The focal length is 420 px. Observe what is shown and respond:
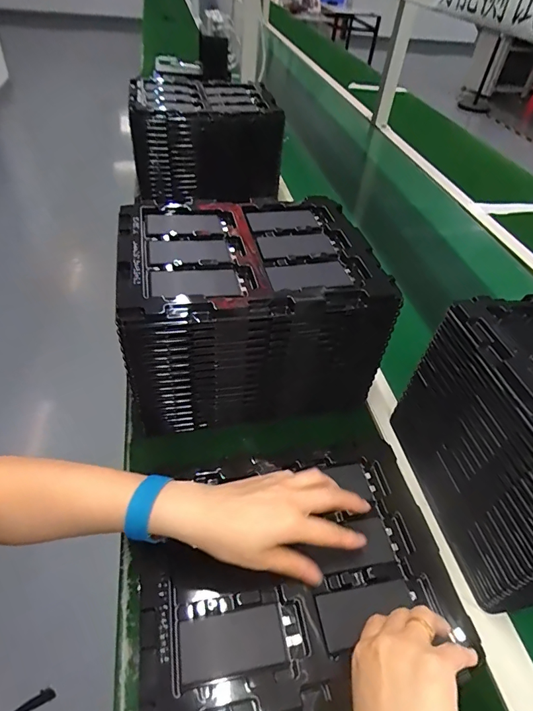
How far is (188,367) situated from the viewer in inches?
16.60

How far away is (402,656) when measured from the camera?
10.42 inches

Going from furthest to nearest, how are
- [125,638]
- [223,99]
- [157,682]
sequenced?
1. [223,99]
2. [125,638]
3. [157,682]

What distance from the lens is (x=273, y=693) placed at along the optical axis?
0.322 m

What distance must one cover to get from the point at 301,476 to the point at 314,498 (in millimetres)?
23

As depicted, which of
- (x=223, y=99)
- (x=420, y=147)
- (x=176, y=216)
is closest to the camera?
(x=176, y=216)

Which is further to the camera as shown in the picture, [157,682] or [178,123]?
[178,123]

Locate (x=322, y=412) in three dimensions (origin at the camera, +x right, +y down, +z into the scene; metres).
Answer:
(0.069, 0.070, 0.516)

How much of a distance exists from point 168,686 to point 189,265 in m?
0.358

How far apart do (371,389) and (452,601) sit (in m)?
0.233

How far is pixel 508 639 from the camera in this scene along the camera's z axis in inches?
14.41

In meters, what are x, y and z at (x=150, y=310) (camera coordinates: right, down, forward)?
(-0.102, -0.039, 0.370)

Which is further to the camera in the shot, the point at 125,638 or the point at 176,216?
the point at 176,216

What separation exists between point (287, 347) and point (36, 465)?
0.830 feet

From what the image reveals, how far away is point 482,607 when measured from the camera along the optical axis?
383mm

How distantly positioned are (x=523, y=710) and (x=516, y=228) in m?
0.910

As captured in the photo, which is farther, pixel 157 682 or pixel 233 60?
pixel 233 60

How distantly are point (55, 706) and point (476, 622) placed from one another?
462 mm

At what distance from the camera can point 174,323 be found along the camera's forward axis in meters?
0.379

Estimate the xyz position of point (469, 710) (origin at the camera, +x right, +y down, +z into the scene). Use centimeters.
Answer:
(15.9, 27.6, 32.8)

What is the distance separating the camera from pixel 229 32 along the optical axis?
1124 millimetres

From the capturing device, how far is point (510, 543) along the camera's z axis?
342 millimetres

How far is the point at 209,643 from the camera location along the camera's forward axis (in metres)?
0.342
